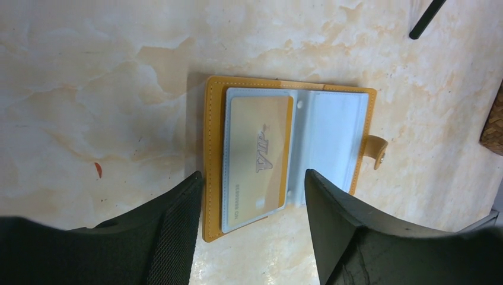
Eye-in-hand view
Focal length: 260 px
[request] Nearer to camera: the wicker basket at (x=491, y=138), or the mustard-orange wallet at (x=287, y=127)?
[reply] The mustard-orange wallet, by the look of it.
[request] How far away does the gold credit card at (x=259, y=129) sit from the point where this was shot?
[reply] The gold credit card at (x=259, y=129) sits about 17.0 cm away.
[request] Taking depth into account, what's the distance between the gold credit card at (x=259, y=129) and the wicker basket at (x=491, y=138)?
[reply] They're about 47.5 cm apart.
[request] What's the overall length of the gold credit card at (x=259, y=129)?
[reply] Roughly 8.8 cm at its longest.
